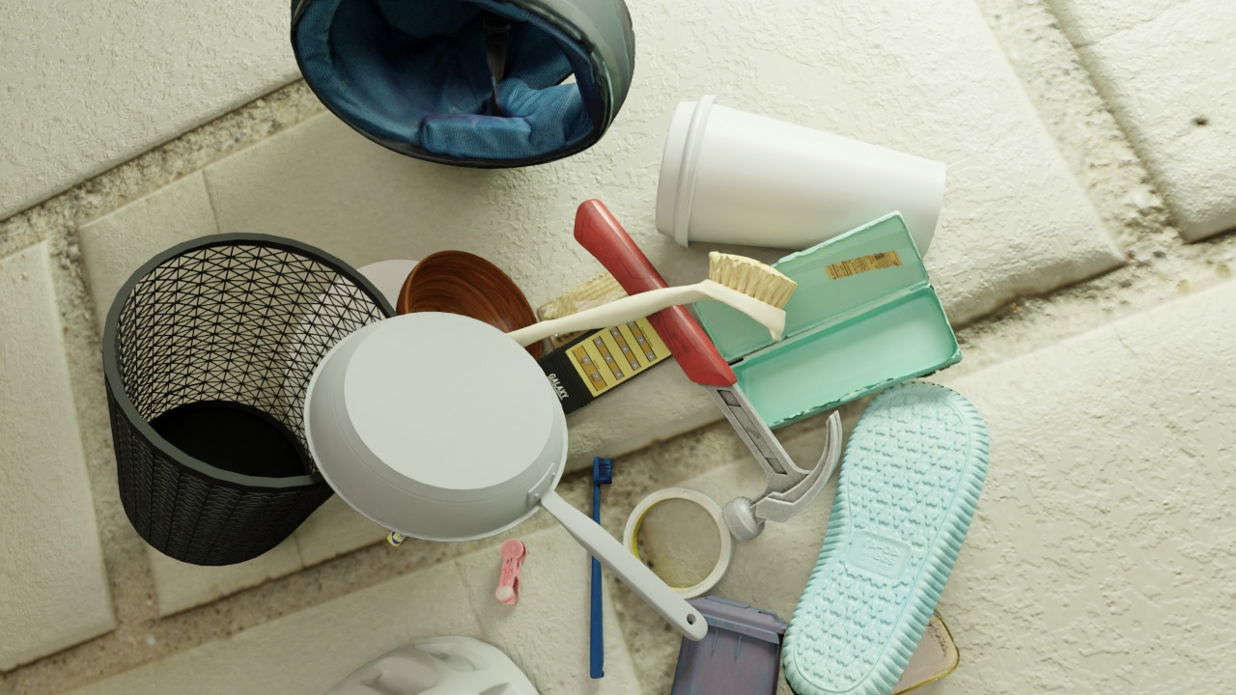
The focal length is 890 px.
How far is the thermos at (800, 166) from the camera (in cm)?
74.9
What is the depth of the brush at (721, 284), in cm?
71.8
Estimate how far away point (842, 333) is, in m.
0.705
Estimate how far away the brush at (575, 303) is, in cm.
81.3
